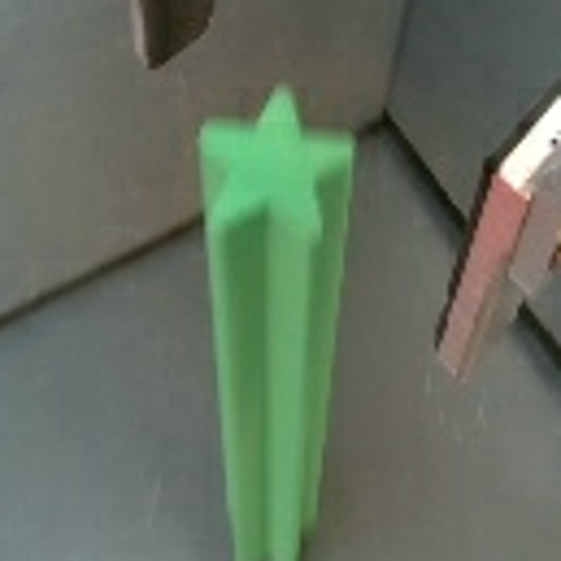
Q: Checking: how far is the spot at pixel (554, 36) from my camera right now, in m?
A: 0.313 metres
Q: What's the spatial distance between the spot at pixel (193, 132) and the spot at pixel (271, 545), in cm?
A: 15.5 centimetres
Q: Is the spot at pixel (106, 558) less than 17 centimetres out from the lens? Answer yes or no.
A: no
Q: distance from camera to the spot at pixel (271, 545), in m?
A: 0.250 metres
